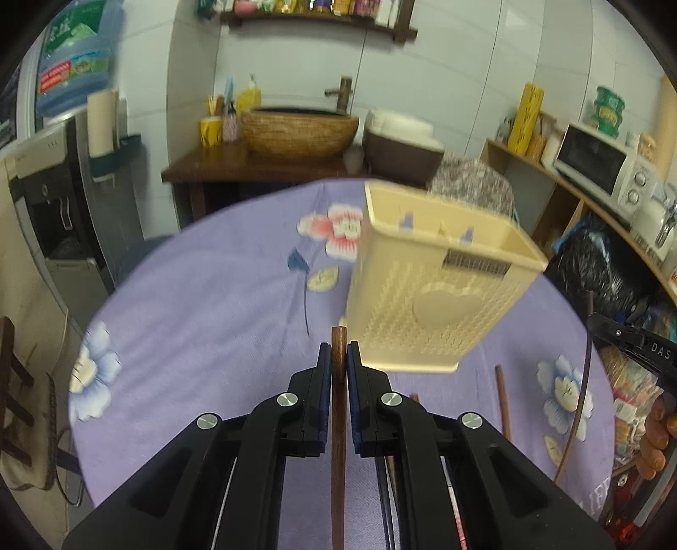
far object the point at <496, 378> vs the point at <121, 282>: point at <121, 282>
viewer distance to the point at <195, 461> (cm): 4.7
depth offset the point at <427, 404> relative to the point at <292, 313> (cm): -5.5
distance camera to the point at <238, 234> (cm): 36.0
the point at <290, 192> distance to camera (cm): 47.7
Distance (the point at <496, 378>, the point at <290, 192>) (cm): 45.9
